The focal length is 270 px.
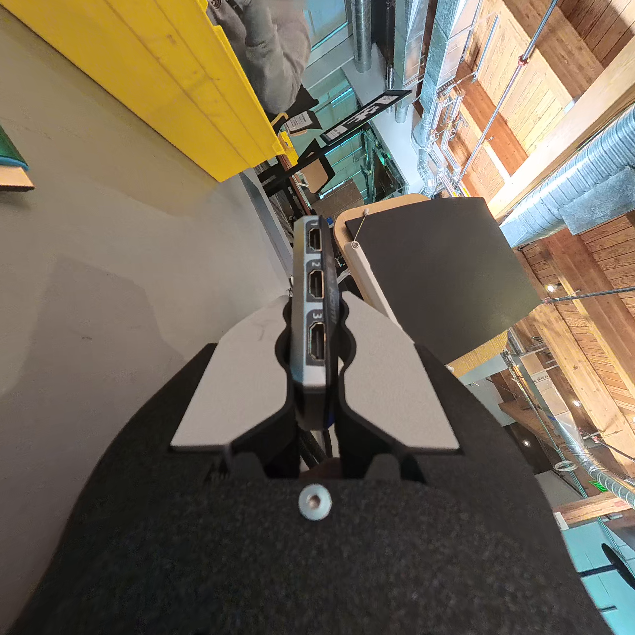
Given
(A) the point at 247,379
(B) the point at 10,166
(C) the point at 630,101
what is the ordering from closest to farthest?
(A) the point at 247,379 → (B) the point at 10,166 → (C) the point at 630,101

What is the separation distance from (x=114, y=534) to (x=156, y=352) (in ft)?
0.366

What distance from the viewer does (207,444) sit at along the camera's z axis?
0.062 metres

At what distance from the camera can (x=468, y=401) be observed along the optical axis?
73 millimetres

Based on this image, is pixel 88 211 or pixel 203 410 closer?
pixel 203 410

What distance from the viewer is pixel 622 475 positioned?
4.216 meters

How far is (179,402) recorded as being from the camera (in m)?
0.072

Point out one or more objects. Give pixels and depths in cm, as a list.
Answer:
- HDMI switch [311,309]: 10.2 cm
- yellow bin [154,68]: 21.6 cm

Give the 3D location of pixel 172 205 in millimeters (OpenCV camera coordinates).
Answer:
(-128, -99, 236)

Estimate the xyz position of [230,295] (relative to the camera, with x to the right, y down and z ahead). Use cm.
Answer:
(-8.4, -2.1, 25.5)

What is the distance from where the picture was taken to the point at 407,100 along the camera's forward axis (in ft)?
14.992

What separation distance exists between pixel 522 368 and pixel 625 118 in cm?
425.8

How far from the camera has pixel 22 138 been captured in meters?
0.131

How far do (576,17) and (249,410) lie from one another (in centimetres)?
418.1

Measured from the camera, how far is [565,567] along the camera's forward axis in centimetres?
4.5

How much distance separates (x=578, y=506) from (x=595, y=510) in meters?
0.201

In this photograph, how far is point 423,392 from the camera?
7.6 cm

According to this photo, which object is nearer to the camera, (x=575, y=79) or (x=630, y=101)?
(x=630, y=101)
